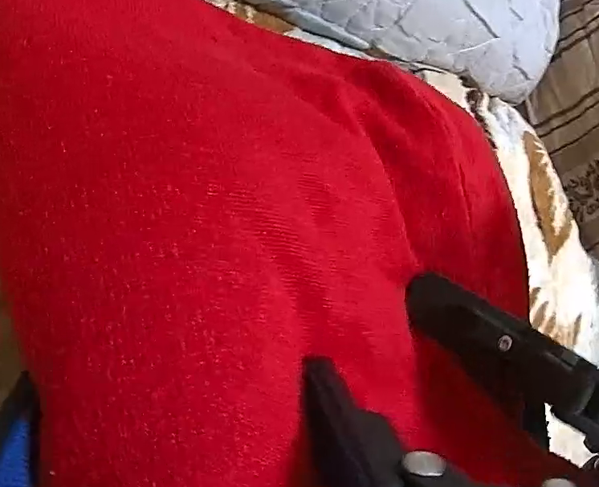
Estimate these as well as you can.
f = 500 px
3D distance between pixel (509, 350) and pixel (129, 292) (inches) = 5
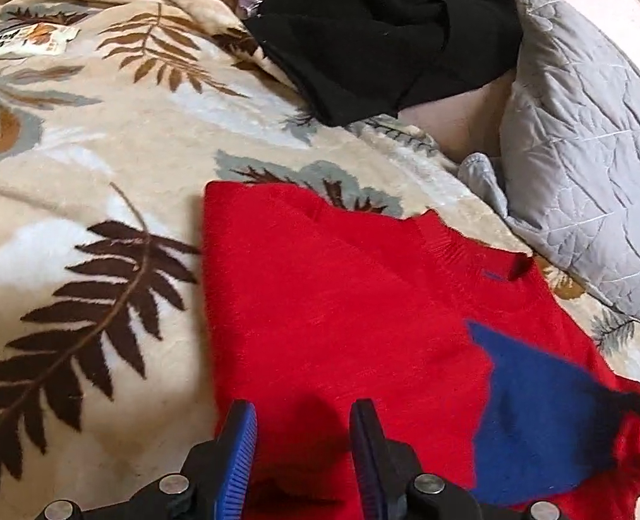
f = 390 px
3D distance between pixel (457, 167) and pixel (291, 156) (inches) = 10
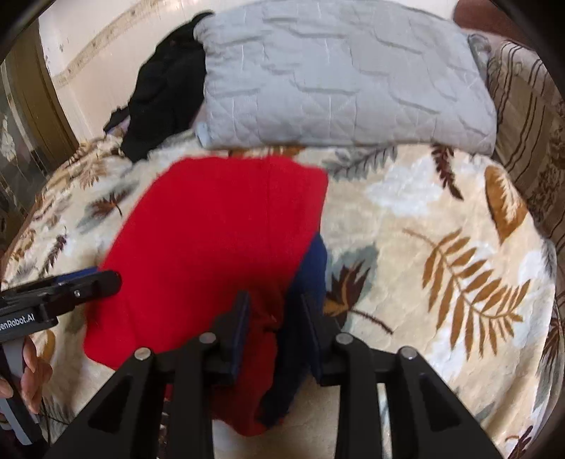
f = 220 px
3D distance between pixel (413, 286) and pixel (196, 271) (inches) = 7
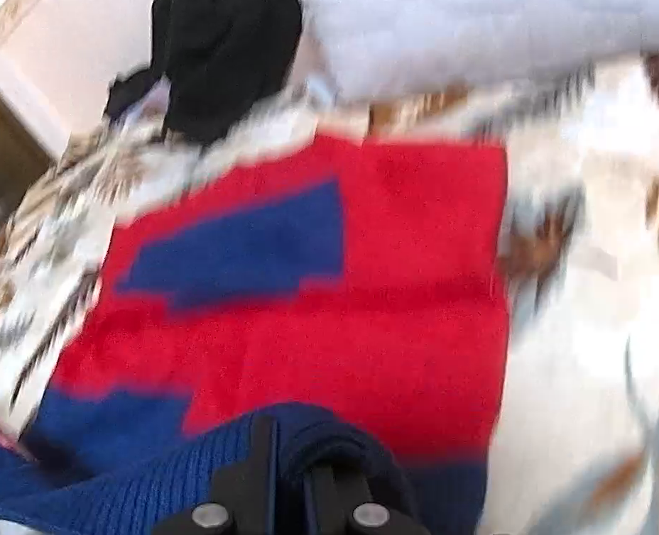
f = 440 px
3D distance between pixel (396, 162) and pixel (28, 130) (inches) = 54
